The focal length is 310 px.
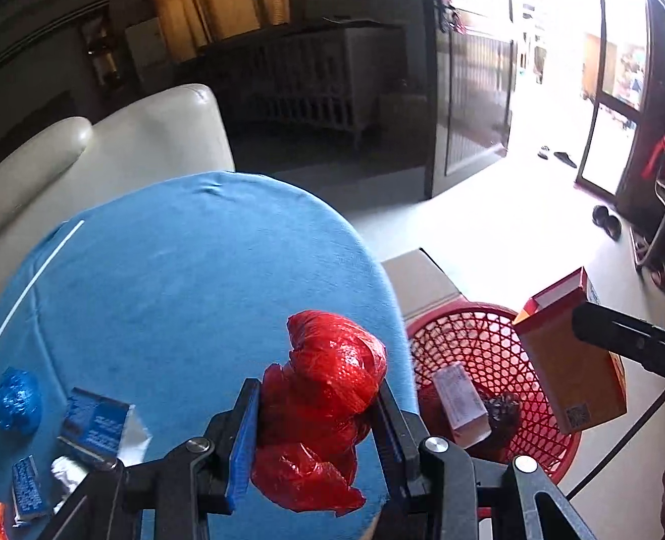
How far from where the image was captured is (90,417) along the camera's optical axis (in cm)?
18.6

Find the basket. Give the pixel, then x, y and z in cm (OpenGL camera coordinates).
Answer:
(490, 355), at (21.7, -10.9, -37.0)

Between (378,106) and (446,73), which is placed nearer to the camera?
(446,73)

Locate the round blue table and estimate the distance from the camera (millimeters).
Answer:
(192, 283), 344 millimeters

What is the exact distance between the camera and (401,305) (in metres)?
0.509

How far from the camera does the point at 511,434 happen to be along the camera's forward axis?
310 mm

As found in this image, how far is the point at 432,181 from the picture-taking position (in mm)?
1429

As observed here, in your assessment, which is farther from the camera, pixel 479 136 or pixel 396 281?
pixel 479 136

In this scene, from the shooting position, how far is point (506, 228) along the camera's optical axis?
1295mm

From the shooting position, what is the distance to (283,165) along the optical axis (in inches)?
75.05

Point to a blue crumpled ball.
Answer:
[18,406]

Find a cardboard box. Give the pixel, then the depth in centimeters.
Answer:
(419,278), 54.9 centimeters

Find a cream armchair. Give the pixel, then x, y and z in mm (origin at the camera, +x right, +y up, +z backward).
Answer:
(76, 167), at (-600, 272, -524)

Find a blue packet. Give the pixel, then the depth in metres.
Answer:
[96, 426], 0.181 metres

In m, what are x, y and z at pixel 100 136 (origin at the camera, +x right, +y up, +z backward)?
(-0.559, 0.357, -0.557)

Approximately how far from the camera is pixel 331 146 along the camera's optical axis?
2036 mm

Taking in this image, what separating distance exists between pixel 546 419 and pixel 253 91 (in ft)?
8.305

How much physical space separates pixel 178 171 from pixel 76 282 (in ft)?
1.491

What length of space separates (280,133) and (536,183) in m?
1.924

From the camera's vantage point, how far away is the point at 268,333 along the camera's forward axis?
0.284 meters

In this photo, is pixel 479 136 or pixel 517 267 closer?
pixel 517 267

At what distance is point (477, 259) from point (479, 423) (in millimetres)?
990

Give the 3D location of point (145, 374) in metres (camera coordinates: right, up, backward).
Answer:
(-0.190, -0.102, -0.259)
